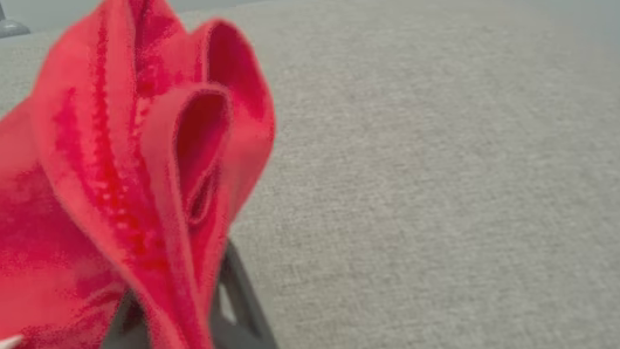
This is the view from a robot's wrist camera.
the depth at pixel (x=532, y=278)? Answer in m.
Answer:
~0.20m.
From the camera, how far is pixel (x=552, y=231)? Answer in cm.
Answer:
~22cm.
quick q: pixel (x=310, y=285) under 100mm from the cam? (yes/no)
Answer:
No.
